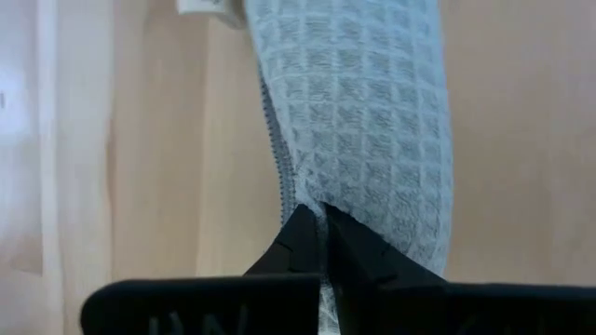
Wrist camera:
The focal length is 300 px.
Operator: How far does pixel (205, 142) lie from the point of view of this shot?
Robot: About 11.0 cm
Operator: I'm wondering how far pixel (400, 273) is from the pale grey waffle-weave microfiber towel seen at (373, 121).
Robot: About 4.8 cm
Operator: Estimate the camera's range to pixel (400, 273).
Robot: About 6.1 cm
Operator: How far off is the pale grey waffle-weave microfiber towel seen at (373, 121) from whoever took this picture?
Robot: About 9.2 cm
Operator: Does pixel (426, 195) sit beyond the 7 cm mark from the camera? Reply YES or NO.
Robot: YES
